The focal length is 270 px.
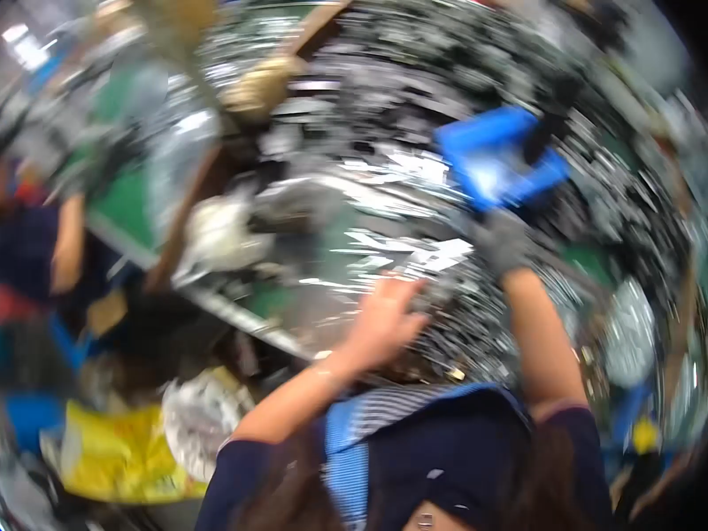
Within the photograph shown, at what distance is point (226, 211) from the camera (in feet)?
1.172

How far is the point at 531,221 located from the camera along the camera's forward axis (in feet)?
1.289

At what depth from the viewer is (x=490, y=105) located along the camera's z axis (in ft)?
1.454

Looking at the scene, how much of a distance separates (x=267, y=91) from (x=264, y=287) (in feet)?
1.064

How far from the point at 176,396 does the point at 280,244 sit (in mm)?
563

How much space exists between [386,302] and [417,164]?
0.249 metres

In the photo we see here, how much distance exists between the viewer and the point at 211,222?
351 millimetres

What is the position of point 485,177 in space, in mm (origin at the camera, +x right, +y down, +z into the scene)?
(201, -132, 363)

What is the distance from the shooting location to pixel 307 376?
1.007ft

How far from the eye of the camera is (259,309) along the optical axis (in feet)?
1.343

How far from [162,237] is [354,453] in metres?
0.405

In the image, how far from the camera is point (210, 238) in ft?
1.139

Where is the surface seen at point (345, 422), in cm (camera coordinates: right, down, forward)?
(-0.5, 14.5, 22.2)

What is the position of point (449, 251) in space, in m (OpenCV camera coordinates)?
(0.146, -0.021, 0.398)

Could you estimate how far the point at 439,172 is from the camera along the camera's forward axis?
16.65 inches

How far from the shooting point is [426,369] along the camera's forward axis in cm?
38.6
